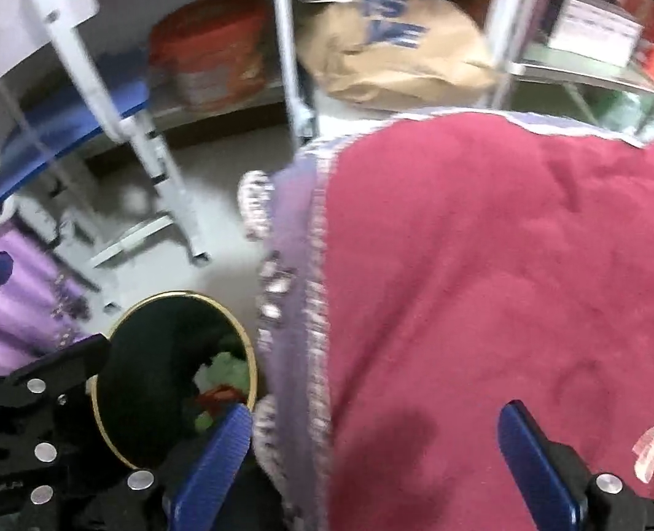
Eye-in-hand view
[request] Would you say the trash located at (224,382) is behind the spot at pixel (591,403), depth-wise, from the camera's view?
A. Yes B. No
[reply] A. Yes
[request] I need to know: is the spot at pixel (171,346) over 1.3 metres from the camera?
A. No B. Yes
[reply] A. No
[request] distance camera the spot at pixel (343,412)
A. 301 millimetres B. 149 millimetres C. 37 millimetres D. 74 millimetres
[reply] B. 149 millimetres
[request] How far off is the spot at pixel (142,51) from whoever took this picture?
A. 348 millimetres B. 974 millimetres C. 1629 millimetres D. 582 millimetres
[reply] D. 582 millimetres
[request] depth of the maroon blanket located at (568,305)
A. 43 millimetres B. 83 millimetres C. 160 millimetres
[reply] C. 160 millimetres
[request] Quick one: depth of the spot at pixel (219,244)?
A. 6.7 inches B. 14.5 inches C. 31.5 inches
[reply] C. 31.5 inches
